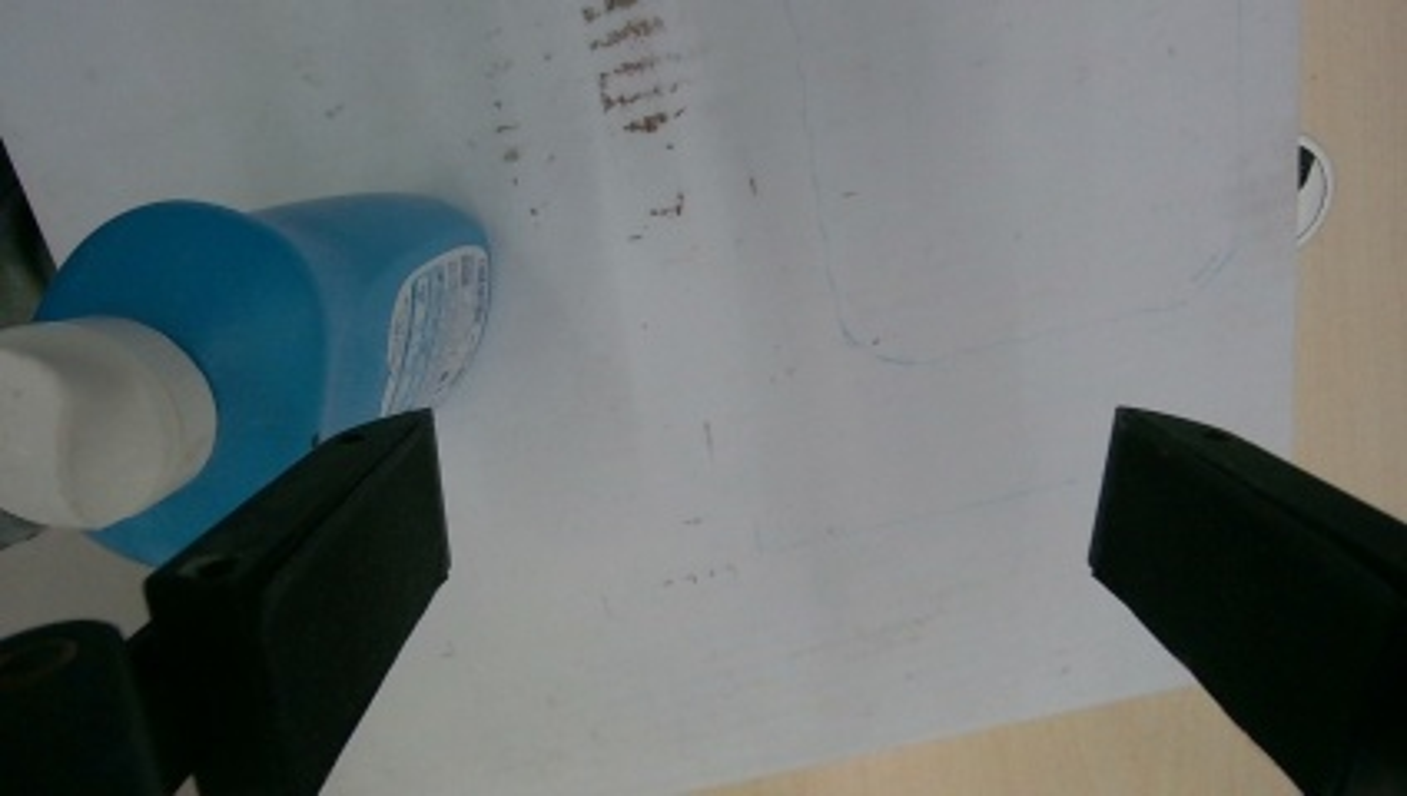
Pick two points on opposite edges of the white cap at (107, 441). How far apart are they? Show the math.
Physical span ≈ 3.2 cm
Edges: (107, 320), (107, 522)
Apparent span = 522 − 320 = 202 px
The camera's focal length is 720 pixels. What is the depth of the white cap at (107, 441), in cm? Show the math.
Distance = focal length × physical span ÷ apparent span = 720 × 3.2 ÷ 202 = 11.4 cm
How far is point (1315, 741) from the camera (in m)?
0.068
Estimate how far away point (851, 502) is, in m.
0.327
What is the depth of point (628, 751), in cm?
35.1
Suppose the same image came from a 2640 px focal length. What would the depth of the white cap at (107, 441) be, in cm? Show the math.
Distance = focal length × physical span ÷ apparent span = 2640 × 3.2 ÷ 202 = 41.8 cm
